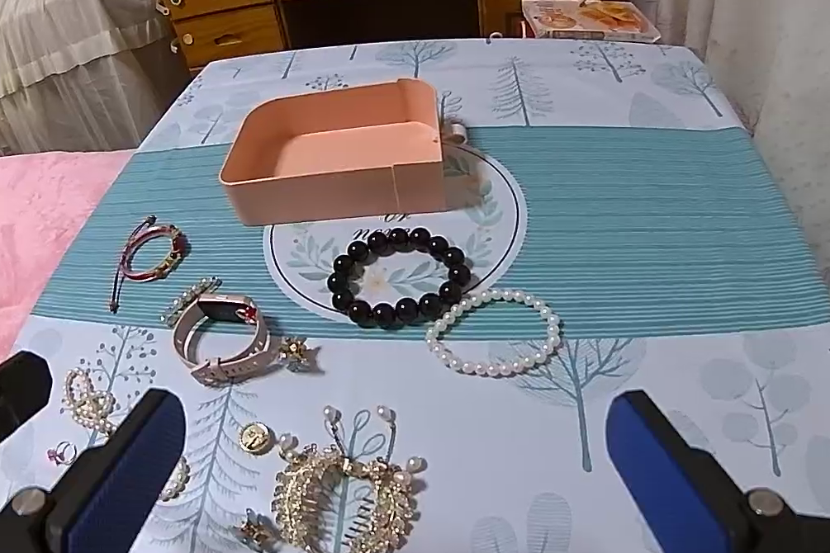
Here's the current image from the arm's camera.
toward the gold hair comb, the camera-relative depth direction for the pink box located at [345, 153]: closer
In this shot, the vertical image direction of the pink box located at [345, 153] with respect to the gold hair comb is up.
